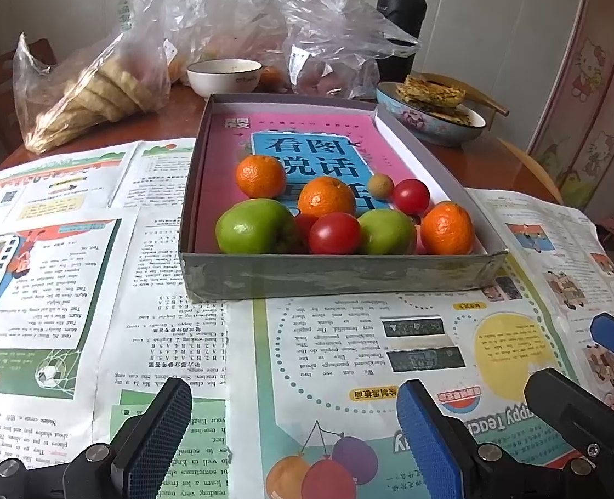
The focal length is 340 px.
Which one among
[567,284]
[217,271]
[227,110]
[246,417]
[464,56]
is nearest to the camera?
[246,417]

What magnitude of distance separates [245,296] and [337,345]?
0.207 feet

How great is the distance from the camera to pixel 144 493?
6.0 centimetres

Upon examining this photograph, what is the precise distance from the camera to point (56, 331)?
16.5 cm

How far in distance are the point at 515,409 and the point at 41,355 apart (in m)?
0.296

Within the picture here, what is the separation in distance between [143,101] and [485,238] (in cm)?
44.7

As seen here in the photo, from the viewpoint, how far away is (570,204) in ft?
5.736

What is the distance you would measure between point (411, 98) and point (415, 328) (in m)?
0.378

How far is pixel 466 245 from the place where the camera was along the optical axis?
22.3 cm

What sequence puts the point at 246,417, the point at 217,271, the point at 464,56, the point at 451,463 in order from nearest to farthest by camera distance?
1. the point at 451,463
2. the point at 246,417
3. the point at 217,271
4. the point at 464,56

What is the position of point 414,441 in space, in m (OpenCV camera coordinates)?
(0.036, 0.061, 0.093)

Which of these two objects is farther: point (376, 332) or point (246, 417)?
point (376, 332)

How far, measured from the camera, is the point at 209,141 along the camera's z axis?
1.129 ft

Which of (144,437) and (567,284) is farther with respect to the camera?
(567,284)

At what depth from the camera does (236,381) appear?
0.537ft

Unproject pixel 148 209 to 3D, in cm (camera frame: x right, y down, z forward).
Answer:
(-13.2, -3.6, 26.2)

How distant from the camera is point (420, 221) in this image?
0.926ft

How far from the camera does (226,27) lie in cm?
45.4

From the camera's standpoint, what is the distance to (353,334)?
0.197 metres

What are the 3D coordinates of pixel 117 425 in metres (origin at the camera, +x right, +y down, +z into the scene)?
(-0.095, 0.085, 0.133)

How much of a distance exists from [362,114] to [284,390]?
0.389 m

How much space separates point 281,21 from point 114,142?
1.087 feet

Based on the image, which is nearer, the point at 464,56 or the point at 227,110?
the point at 227,110
